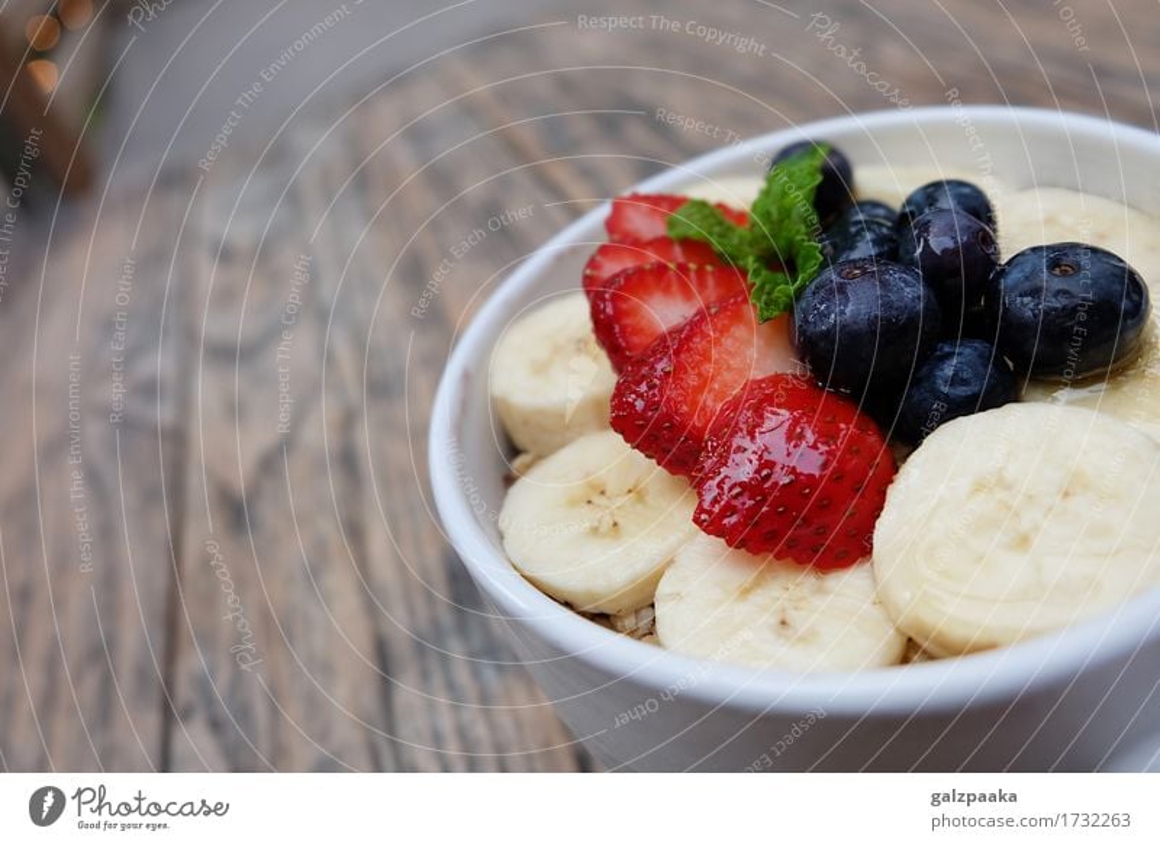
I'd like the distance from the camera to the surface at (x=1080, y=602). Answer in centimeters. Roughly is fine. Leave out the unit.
18

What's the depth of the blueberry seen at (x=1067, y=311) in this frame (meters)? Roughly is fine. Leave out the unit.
0.20

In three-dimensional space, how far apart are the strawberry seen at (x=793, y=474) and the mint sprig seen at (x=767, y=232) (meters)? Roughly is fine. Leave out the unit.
0.05

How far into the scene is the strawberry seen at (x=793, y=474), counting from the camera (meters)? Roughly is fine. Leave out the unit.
0.20

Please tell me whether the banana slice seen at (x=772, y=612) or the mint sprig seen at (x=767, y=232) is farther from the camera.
mint sprig

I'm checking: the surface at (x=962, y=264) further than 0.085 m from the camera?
yes

